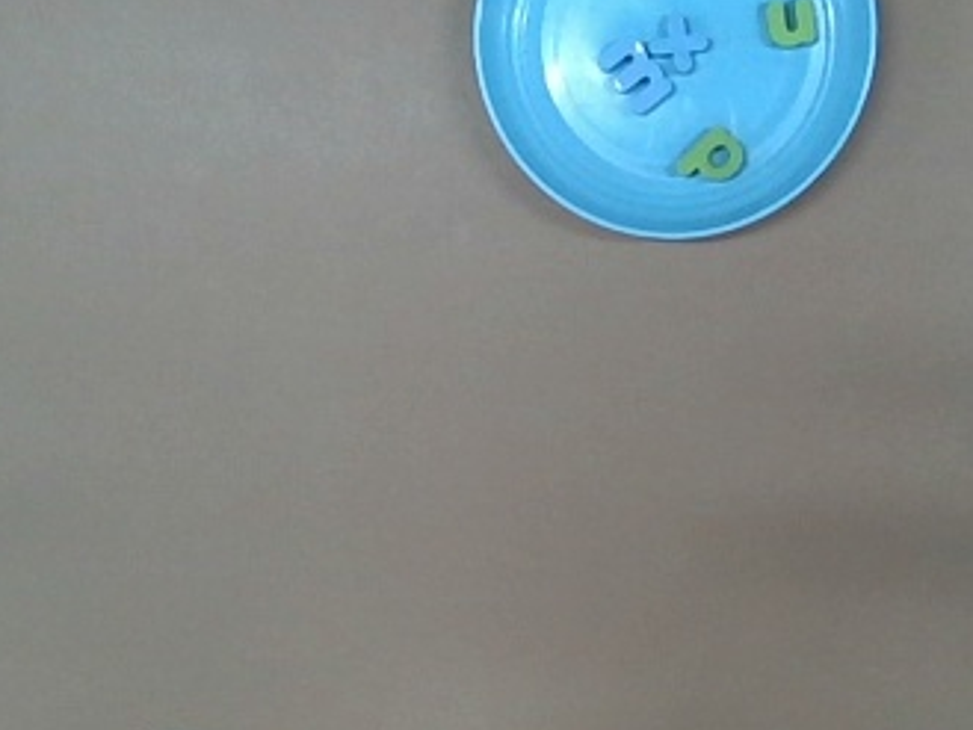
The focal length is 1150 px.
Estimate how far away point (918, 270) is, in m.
0.604
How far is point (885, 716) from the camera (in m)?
0.640
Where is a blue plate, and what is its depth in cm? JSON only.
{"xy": [675, 7], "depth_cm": 58.4}
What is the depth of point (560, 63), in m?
0.587
